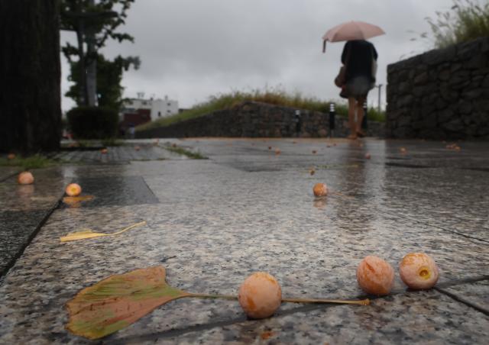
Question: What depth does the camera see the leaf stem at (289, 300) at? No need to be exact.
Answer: 0.33 m

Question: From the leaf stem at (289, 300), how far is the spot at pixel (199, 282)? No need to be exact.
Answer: 0.05 m

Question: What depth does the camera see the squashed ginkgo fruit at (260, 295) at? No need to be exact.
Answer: 0.33 m

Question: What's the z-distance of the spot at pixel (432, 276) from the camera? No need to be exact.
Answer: 0.34 m

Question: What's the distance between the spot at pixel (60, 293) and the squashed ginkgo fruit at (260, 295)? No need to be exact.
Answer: 0.10 m

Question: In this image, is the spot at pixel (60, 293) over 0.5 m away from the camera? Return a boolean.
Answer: false

